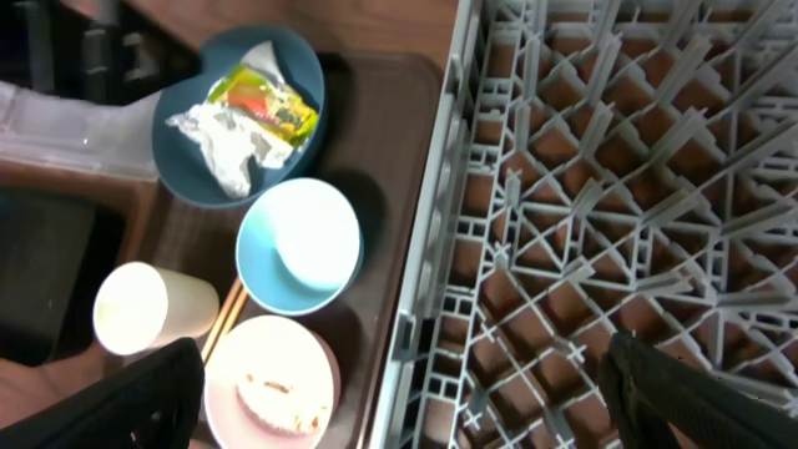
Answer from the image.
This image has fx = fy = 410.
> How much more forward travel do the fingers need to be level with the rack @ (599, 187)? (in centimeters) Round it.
around 18 cm
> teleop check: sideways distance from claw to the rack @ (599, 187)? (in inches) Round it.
right by 5 in
